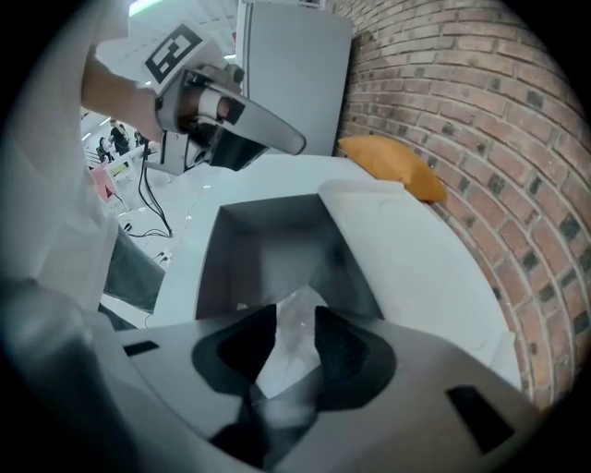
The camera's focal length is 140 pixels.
Between point <190, 214> and the grey container @ <222, 267>, the one that lies farther from the camera is point <190, 214>.
Of point <361, 115> and point <315, 139>, the lower depth value goes to point <361, 115>.
The distance from the camera to point <281, 175> is 0.37 m.
Point <306, 214> lies at a distance from point <281, 175> of about 0.24 m.
The distance separating point <421, 238> and the grey container @ <222, 267> is roughly 0.23 m.
Ranking point <306, 214> and point <204, 275> by depth, the farther comes out as point <306, 214>.
Looking through the camera, point <421, 238> is about 0.13 m away.
